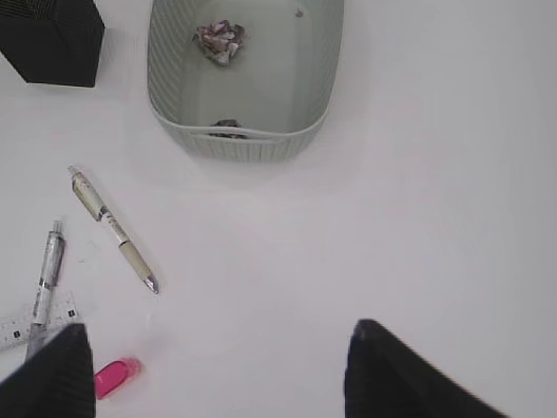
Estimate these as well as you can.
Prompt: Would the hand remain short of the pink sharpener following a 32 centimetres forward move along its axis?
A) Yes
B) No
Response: B

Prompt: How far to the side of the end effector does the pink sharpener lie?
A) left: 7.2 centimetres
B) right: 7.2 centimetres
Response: A

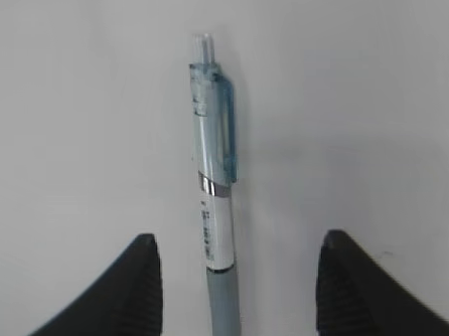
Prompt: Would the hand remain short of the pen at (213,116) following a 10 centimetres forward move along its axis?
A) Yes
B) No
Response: B

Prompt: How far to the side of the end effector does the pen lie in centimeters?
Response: left: 0.7 centimetres

